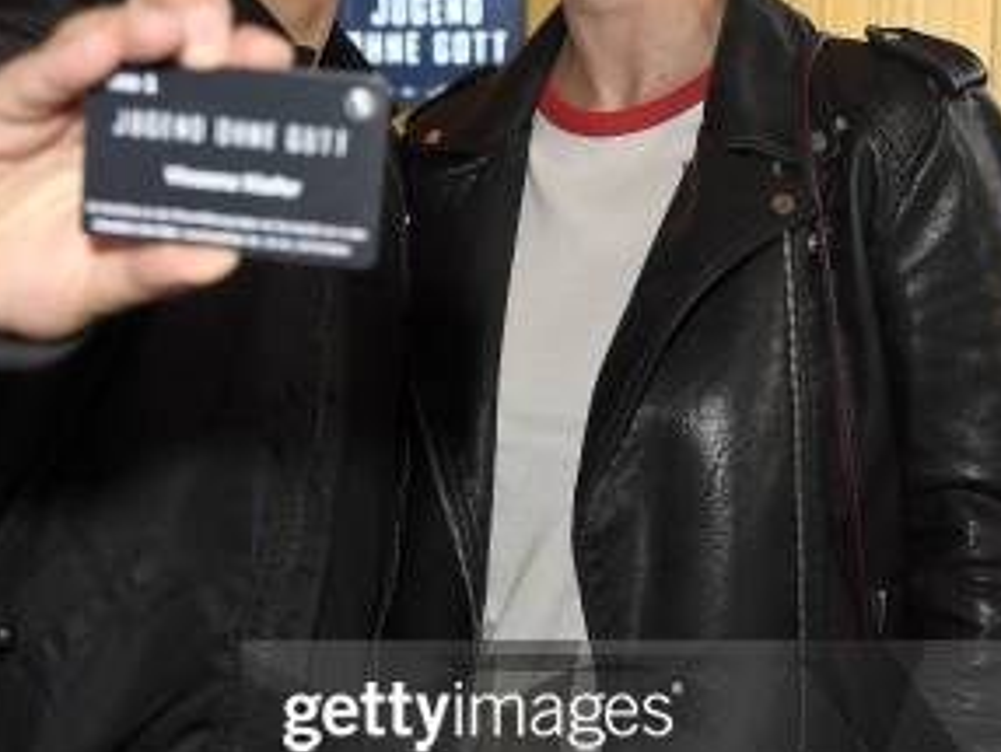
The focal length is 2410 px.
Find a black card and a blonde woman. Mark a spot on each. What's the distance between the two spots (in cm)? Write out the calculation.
Black card: at (239, 162), depth ≈ 74.2 cm
Blonde woman: at (680, 508), depth ≈ 112.6 cm
Offset across the image ≈ 21.9 cm
Depth offset = 112.6 - 74.2 = 38.4 cm
Total distance = sqrt(offset across the image^2 + depth offset^2) = sqrt(21.9^2 + 38.4^2) = 44.2 cm
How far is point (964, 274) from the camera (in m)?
1.104
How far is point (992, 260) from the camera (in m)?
1.108
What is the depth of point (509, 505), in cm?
116.9
